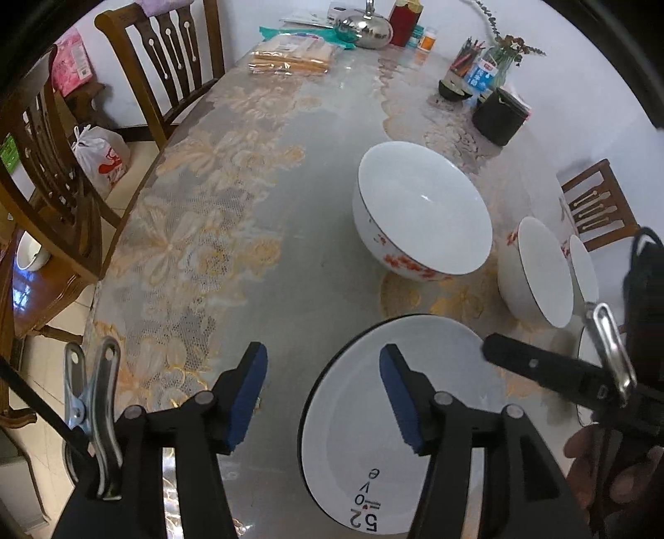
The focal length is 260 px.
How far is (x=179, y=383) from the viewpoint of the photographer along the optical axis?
16.0cm

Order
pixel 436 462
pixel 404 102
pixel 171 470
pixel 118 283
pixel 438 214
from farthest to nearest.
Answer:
pixel 404 102
pixel 438 214
pixel 118 283
pixel 171 470
pixel 436 462

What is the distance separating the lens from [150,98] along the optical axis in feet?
1.371

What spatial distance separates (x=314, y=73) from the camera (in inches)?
12.25

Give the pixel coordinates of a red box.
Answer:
(404, 20)

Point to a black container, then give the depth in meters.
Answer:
[498, 116], 0.311 meters

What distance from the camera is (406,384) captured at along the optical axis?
8.6cm

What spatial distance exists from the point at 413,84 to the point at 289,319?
0.516m

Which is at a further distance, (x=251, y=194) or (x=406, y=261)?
(x=251, y=194)

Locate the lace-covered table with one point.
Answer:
(216,231)

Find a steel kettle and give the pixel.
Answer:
(365,27)

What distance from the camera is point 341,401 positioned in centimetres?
15.5

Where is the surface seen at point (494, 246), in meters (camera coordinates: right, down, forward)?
(0.217, -0.046, 0.263)

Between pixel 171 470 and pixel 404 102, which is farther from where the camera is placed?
pixel 404 102

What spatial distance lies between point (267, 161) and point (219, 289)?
0.142 meters

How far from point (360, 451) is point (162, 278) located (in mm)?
206

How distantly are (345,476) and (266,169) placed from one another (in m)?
0.277

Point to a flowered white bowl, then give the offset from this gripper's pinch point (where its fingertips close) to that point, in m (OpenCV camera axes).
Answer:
(423, 207), offset (0.098, -0.108, 0.093)

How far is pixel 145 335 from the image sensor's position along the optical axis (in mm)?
165

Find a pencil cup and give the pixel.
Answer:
[466, 57]

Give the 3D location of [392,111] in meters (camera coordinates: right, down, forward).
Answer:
(0.110, -0.263, 0.314)

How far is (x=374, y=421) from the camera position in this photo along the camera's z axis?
165 mm

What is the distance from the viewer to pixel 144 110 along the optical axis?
0.441 metres
